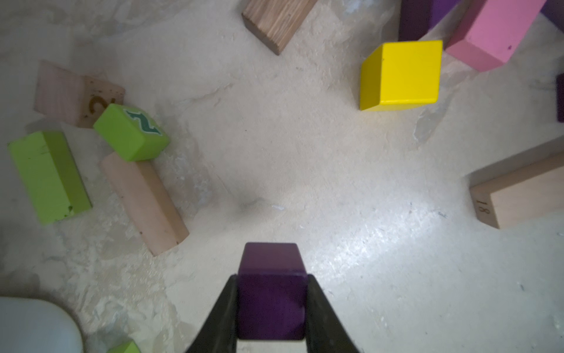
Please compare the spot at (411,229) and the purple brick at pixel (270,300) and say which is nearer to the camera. the purple brick at pixel (270,300)
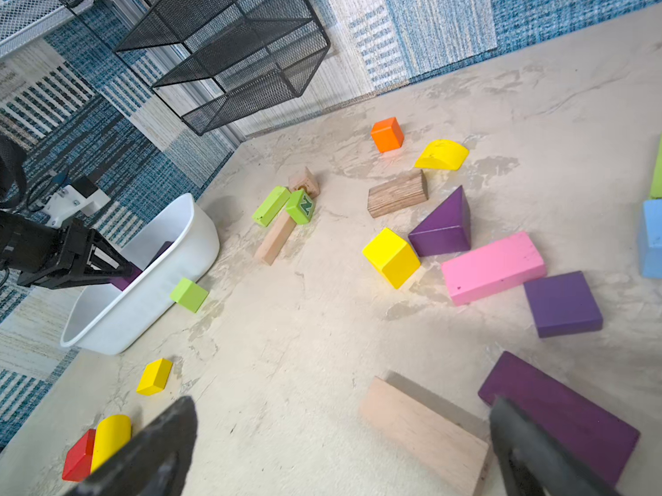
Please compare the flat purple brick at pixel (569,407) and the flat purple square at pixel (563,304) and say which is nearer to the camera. the flat purple brick
